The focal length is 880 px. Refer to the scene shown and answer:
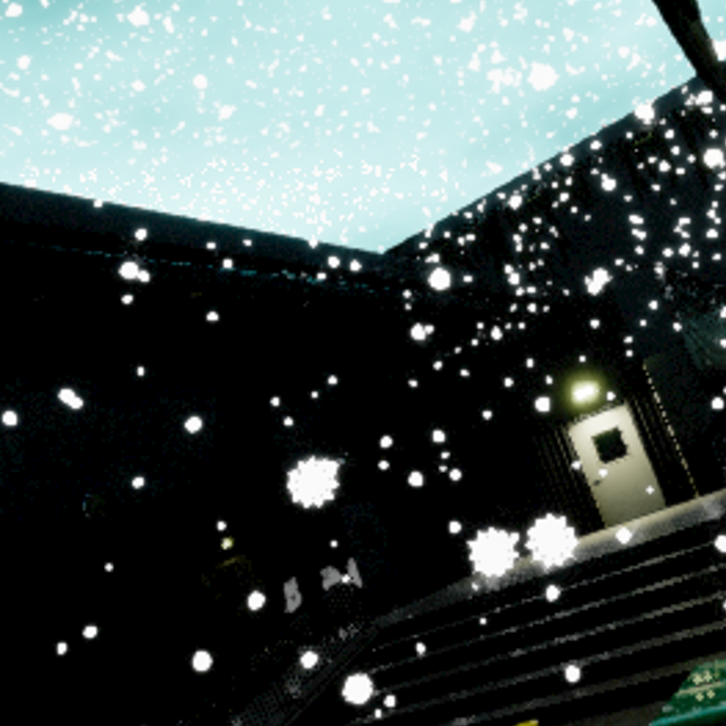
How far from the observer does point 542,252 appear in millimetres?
37654

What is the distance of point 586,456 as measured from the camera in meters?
19.8

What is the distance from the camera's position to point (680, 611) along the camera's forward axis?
10.8m

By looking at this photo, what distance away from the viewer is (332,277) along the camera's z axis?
78.3ft

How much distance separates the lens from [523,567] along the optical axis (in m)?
17.0

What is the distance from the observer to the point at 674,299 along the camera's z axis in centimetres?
2031

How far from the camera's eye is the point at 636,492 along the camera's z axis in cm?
1918

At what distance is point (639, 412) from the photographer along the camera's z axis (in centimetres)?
1907

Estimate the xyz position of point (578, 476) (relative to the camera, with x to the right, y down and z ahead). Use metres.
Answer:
(4.98, 2.55, 19.90)

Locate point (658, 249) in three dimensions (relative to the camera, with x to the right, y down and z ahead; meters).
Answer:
(12.10, -4.64, 34.73)

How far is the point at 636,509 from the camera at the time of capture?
19.2 m
